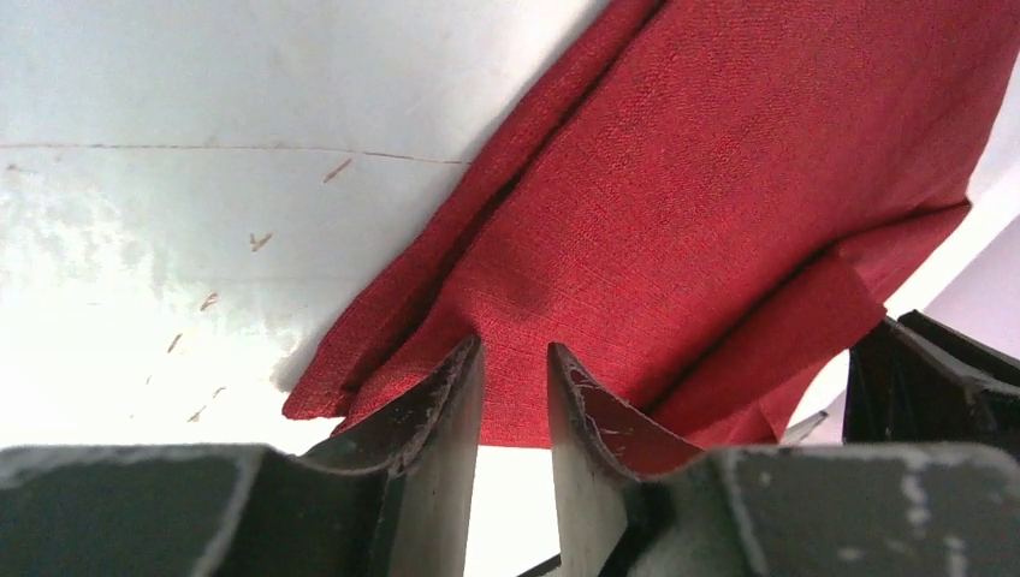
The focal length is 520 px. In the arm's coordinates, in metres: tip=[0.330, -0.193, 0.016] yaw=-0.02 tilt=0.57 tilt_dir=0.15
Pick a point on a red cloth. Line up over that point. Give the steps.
Red cloth: pixel (706, 197)
Spot straight below the gripper: (497, 340)
Gap right in the picture ~ 0.079 m
Gap up in the picture ~ 0.022 m
Picture right, in the arm's axes = (cos(yaw), sin(yaw)) = (cos(-0.02), sin(-0.02)) = (1.000, -0.020)
Picture up, in the arm's axes = (-sin(yaw), cos(yaw)) = (0.020, 1.000)
Move = gap right * picture right + gap up * picture up = 0.079 * (1.000, -0.020) + 0.022 * (0.020, 1.000) = (0.079, 0.020) m
Goal = tip + move = (0.330, -0.193) + (0.079, 0.020) = (0.409, -0.173) m
Distance to move = sqrt(0.079**2 + 0.020**2) = 0.081 m
Lined up before the move (within 0.02 m)? 0.081 >= 0.02, so no
